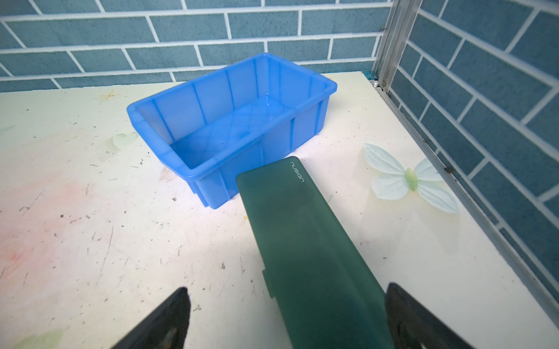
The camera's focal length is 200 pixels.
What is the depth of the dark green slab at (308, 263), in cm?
15.8
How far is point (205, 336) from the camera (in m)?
0.140
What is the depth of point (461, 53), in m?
0.267
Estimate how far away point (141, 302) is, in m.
0.153
